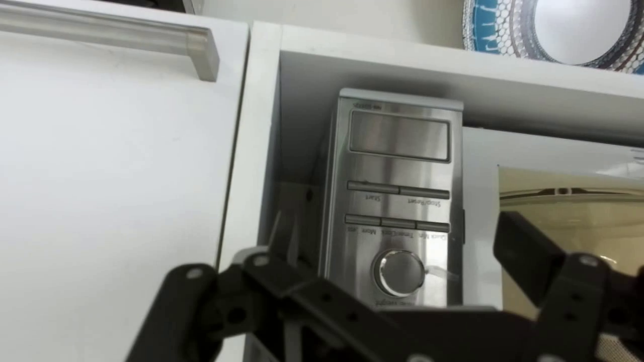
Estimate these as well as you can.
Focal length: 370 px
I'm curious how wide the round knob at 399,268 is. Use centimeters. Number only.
3
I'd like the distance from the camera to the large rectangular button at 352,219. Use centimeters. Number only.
23
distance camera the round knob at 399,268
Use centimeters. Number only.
22
